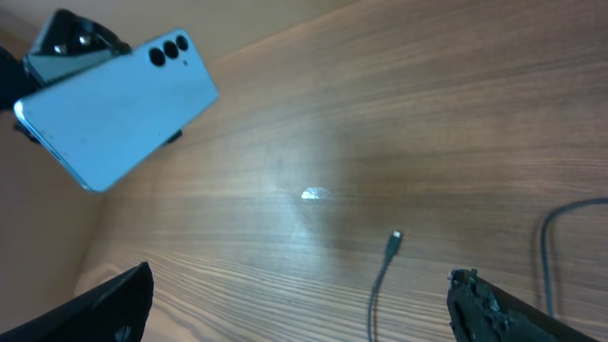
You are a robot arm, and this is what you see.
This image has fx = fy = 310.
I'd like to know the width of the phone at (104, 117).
approx. 7.0 cm

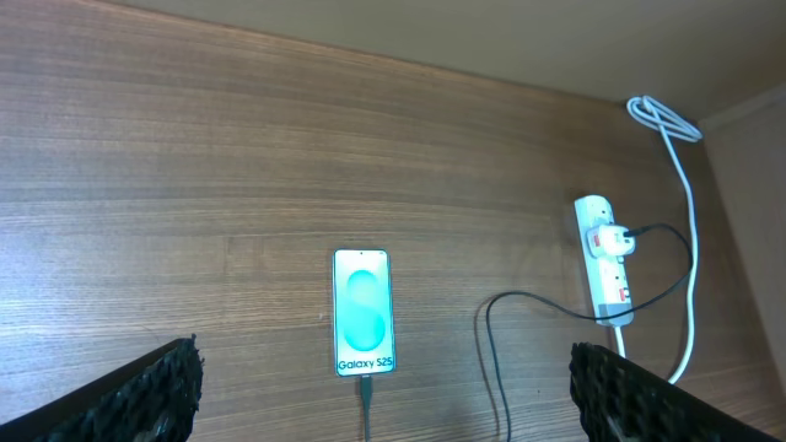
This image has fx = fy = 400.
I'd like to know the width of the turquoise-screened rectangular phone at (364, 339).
approx. 7.0 cm

